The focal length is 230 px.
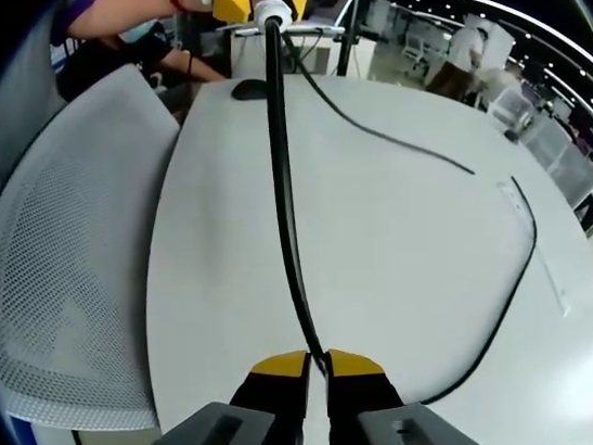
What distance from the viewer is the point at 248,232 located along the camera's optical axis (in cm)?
22.6

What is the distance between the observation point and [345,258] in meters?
0.214

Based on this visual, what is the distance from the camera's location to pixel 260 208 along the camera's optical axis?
24.5 centimetres

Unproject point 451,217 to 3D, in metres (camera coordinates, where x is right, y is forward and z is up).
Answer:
(0.206, 0.258, 0.010)

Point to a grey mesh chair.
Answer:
(71, 263)

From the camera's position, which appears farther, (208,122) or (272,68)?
(208,122)

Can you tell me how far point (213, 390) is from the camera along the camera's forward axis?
0.444ft

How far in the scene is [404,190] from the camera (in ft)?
0.915

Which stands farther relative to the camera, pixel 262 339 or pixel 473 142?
pixel 473 142

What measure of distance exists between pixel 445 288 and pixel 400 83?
151.11 inches

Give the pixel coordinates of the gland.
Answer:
(270, 13)

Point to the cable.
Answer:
(284, 187)

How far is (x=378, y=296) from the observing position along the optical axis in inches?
7.54

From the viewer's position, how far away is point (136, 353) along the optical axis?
152mm

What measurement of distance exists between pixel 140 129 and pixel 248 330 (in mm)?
314

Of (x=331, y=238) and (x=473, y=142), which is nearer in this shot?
(x=331, y=238)

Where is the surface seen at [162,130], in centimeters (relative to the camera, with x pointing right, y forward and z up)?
(-22.2, 31.3, 15.5)

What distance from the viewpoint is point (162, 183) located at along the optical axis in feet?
0.967

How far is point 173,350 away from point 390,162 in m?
0.350

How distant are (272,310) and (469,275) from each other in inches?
8.78
